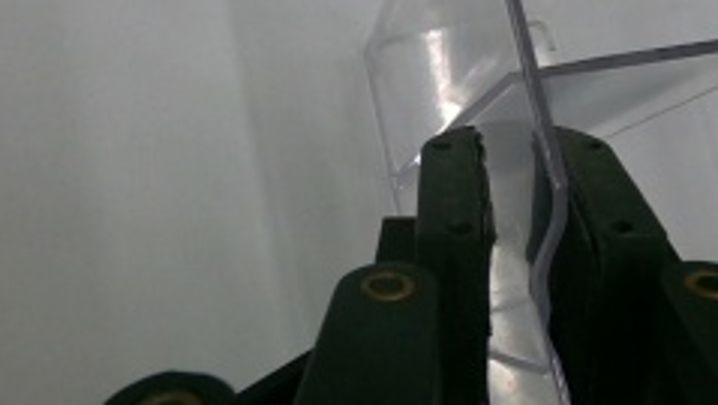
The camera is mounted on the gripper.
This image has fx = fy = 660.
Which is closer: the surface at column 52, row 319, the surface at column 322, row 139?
the surface at column 52, row 319

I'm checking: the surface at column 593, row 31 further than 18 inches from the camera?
no

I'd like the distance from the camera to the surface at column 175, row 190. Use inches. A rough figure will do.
about 6 inches

